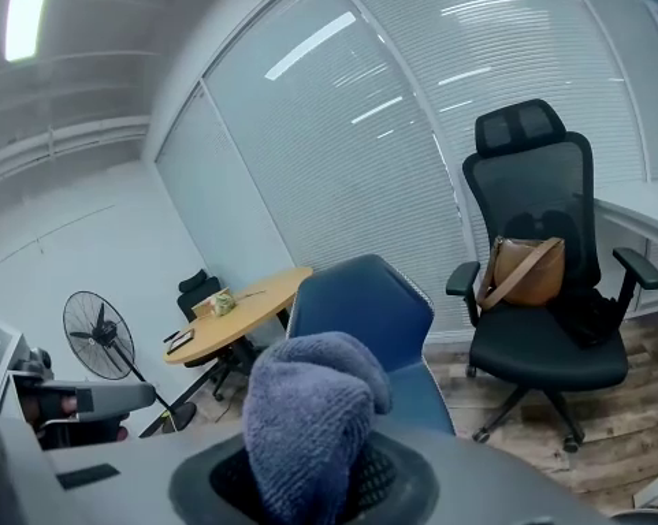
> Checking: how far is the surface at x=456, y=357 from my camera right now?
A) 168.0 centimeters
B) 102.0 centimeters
B
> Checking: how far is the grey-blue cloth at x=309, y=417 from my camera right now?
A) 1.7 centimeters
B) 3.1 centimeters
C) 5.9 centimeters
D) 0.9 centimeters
C
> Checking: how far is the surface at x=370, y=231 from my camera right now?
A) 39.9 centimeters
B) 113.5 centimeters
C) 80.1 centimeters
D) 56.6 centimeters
B
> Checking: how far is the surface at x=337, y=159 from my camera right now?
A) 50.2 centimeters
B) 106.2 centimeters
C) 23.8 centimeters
B
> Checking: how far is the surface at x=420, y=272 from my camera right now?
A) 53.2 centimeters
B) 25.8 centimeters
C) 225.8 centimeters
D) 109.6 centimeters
D
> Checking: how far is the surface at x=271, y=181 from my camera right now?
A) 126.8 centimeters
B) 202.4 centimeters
A
